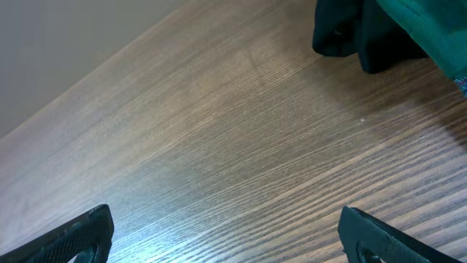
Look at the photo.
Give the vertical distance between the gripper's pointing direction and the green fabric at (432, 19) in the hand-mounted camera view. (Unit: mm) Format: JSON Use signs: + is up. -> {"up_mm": 74}
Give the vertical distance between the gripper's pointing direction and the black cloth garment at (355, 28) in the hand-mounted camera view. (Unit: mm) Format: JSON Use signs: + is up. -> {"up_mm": 67}
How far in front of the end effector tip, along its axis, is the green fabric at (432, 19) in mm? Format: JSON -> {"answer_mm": 85}
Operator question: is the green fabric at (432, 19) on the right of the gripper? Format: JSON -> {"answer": true}
